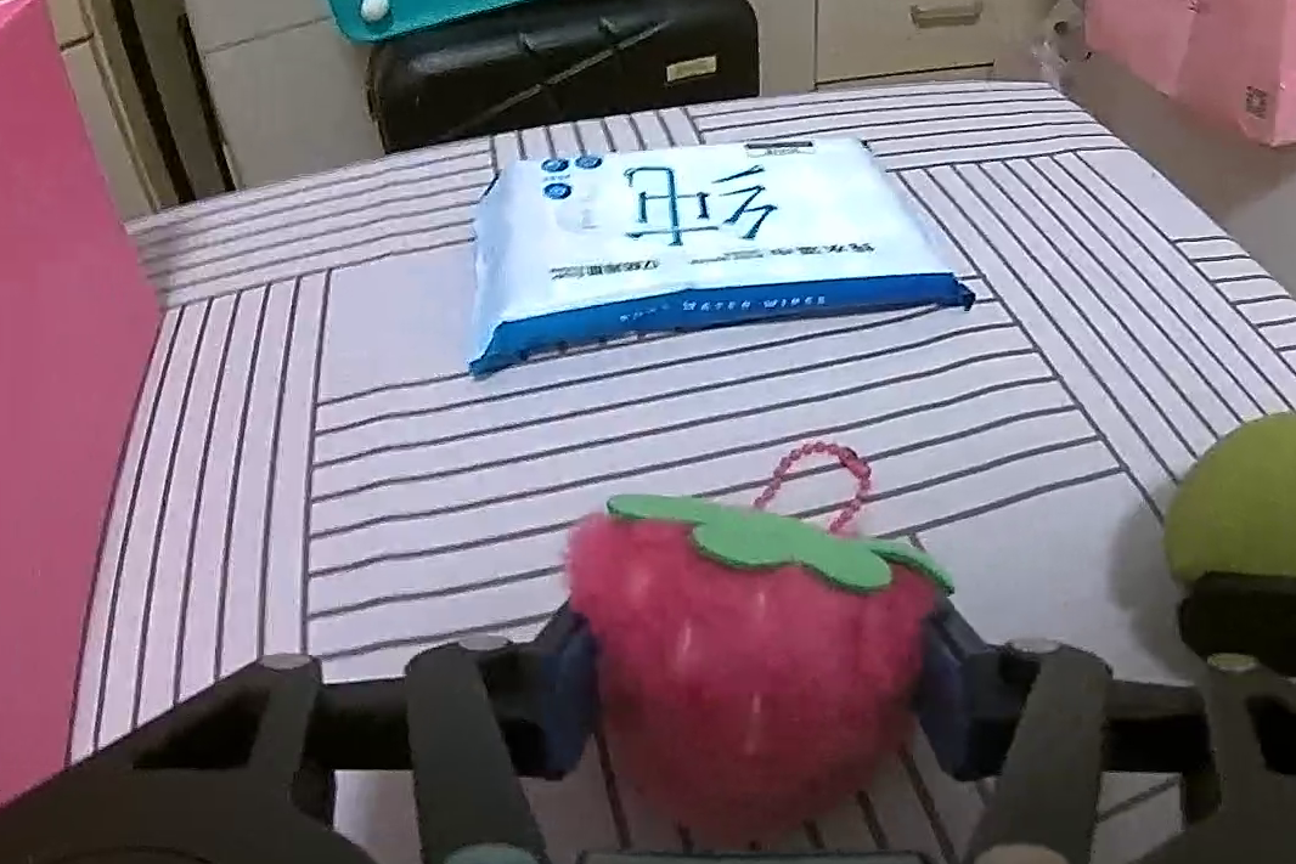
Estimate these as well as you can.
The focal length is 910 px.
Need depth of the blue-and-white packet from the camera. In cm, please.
23.6
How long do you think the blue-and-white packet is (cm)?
12.1
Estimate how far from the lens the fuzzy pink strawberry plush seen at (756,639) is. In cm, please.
12.2
